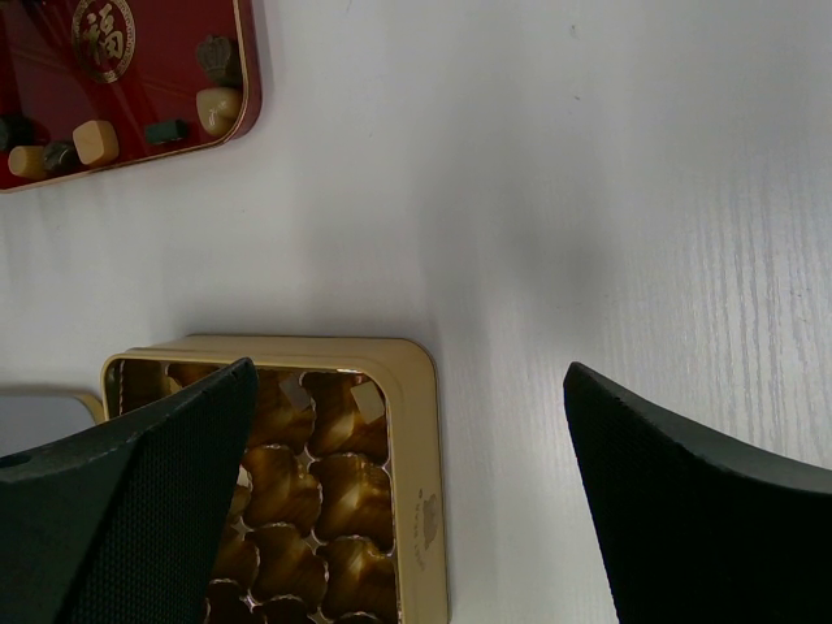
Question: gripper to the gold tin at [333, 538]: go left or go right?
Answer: Left

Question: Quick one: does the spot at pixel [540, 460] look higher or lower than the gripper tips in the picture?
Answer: Lower

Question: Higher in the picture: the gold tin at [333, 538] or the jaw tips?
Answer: The jaw tips

